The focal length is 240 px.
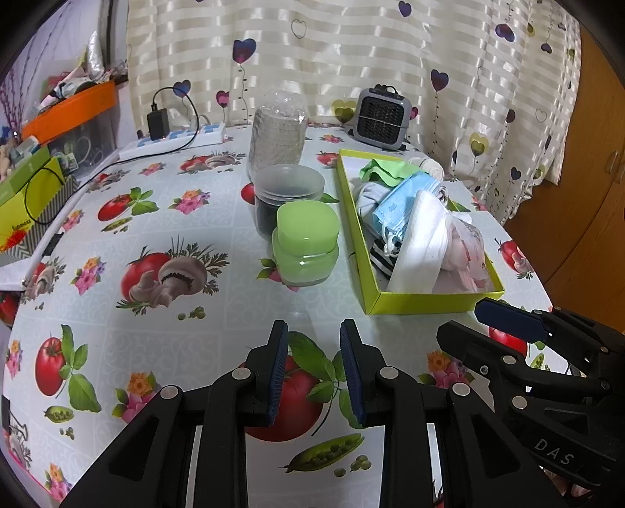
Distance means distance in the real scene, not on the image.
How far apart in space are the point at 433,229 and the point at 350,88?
517 millimetres

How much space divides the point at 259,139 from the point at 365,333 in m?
0.250

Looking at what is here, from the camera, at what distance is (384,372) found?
0.077m

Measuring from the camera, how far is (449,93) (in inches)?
16.99

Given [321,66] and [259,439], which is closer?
[259,439]

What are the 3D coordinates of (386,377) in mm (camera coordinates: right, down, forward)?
(26, 39, 75)

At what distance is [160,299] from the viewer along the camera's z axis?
0.621ft

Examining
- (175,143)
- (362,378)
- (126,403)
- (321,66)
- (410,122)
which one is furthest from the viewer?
(410,122)

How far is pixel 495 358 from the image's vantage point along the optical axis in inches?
3.27

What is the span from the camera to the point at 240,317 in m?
0.189

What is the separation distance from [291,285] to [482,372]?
16.6 centimetres

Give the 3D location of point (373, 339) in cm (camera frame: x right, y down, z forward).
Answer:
(5.0, 6.1, 18.7)

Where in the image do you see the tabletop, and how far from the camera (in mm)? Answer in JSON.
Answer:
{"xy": [187, 218], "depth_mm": 264}

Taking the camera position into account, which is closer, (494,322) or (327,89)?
(494,322)

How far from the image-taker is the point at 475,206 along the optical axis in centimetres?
36.1

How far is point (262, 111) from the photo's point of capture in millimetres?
241

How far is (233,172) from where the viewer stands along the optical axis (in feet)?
1.127

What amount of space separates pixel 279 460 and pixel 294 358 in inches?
3.10
